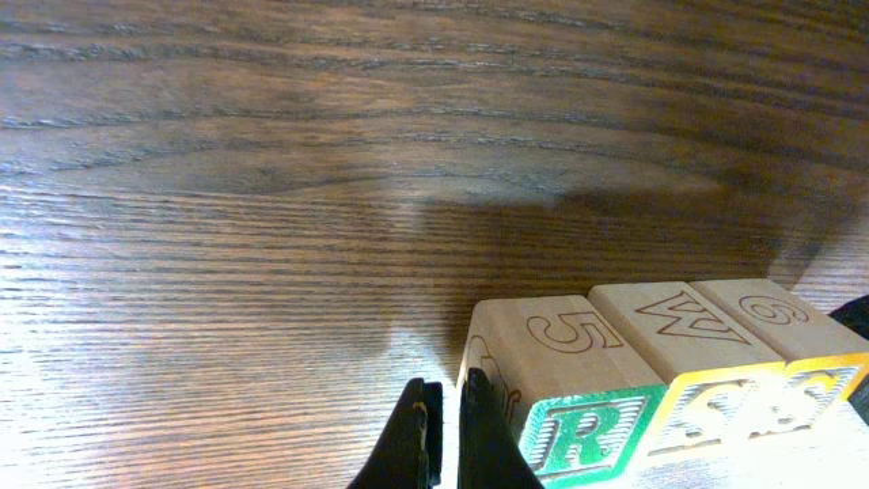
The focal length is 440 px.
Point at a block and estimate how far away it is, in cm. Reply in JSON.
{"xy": [577, 387], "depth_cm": 8.2}
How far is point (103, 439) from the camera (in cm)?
9.6
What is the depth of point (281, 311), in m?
0.09
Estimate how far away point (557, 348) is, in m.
0.09
